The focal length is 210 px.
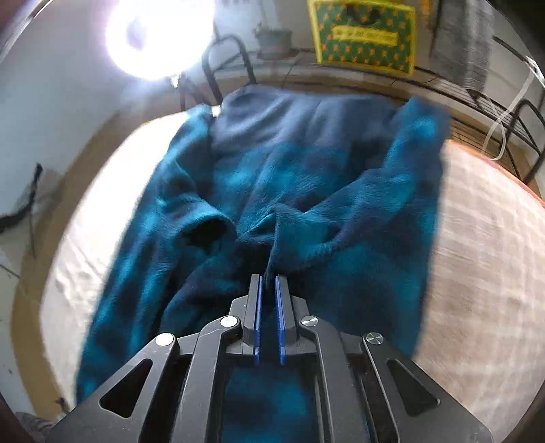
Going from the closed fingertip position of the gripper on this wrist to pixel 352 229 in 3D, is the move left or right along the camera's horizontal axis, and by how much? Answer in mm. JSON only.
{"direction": "right", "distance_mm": 51}

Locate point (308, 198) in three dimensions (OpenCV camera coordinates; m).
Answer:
(0.030, -0.022, 0.152)

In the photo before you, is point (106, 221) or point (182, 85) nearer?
point (106, 221)

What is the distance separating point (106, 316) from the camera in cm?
13.0

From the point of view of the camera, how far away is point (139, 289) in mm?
142

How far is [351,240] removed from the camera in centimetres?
12.2

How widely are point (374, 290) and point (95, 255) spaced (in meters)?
0.381

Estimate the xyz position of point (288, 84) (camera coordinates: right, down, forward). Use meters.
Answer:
(0.100, -0.725, 0.874)

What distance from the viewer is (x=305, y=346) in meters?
0.069

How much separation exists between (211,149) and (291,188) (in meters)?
0.130

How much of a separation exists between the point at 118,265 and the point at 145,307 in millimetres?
62

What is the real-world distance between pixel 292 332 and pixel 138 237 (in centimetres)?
16.3

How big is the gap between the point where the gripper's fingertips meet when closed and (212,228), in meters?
0.059

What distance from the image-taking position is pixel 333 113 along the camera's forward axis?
196mm

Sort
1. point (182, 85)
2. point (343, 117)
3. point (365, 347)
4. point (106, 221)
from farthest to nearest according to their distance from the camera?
point (182, 85)
point (106, 221)
point (343, 117)
point (365, 347)

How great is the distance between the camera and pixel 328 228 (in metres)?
0.127

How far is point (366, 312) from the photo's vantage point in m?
0.108

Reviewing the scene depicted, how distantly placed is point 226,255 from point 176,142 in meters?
0.166

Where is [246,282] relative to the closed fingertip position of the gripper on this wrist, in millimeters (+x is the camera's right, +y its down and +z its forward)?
(-16, 0, 4)

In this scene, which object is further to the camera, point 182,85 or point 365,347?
point 182,85

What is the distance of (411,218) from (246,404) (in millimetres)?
166

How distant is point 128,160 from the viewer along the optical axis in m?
0.361

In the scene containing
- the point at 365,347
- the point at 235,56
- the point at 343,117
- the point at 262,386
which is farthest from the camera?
the point at 235,56

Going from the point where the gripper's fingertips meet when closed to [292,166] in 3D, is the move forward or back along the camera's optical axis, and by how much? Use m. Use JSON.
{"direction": "forward", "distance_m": 0.045}

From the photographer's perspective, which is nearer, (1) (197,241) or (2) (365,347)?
(2) (365,347)

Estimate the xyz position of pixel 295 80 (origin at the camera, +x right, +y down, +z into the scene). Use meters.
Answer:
(0.140, -0.766, 0.881)

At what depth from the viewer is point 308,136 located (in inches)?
7.65
